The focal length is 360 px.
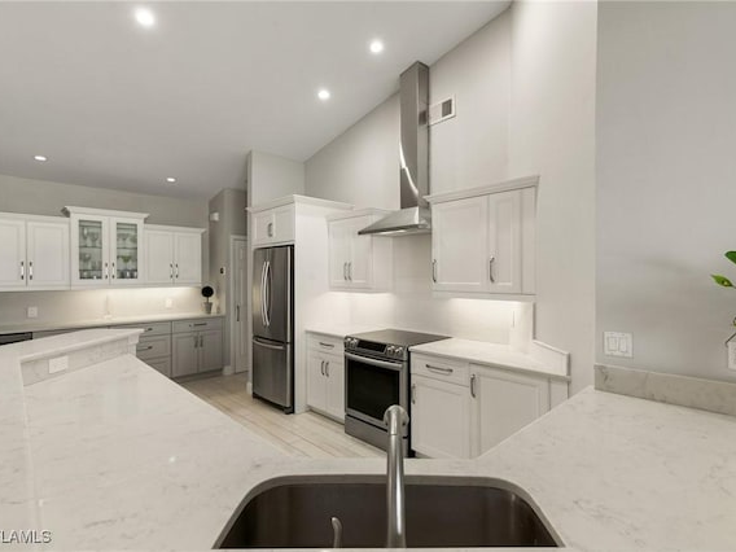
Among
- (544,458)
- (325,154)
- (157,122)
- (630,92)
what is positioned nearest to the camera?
(544,458)

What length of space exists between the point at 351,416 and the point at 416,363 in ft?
3.15

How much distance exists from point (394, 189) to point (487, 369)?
2253 millimetres

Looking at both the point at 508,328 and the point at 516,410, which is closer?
the point at 516,410

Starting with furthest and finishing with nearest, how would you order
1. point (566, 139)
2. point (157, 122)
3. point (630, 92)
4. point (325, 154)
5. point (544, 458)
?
point (325, 154) → point (157, 122) → point (566, 139) → point (630, 92) → point (544, 458)

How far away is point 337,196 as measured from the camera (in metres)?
4.64

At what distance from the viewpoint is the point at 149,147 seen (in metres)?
4.17

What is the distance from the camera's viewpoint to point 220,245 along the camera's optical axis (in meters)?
5.68

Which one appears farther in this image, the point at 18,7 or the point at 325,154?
the point at 325,154

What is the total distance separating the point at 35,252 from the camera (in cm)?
428

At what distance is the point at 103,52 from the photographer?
290 centimetres

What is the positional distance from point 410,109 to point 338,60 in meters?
0.80

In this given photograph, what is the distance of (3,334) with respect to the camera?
3.97 meters

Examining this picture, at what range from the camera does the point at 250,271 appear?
4.47 metres

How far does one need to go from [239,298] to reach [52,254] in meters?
2.25

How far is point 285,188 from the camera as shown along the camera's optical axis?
4938mm

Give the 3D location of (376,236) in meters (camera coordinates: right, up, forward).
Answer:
(0.09, 0.41, 3.77)

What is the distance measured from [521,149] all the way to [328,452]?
9.59 ft

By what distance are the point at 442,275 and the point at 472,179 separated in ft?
3.14

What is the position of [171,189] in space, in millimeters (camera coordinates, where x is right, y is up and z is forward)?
(-2898, 1273, 5362)

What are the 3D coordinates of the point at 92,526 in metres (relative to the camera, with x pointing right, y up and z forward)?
(-0.54, -0.49, 0.72)

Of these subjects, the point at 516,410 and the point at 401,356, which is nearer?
the point at 516,410

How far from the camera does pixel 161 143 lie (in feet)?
13.5
